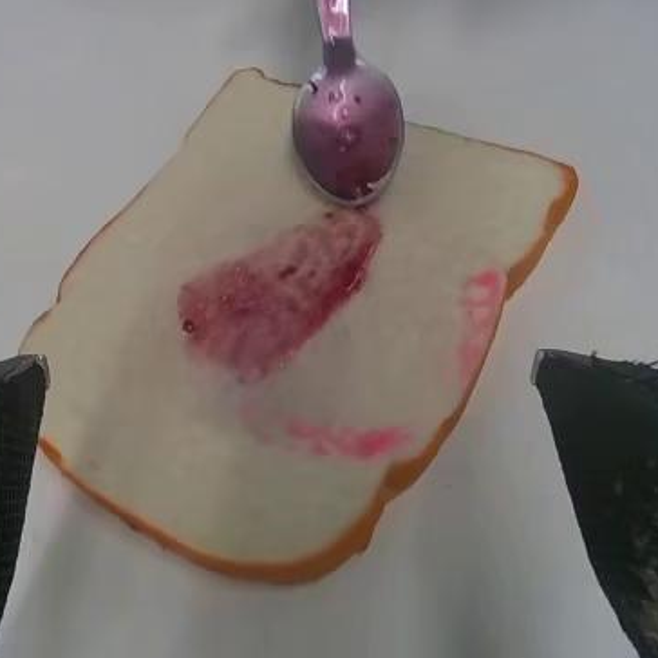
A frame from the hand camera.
Based on the photo, the length of the red jam at (281, 291) is estimated at fifty millimetres.
The range from the camera to the silver spoon at (344, 132) is one hundred seventy-nine millimetres.
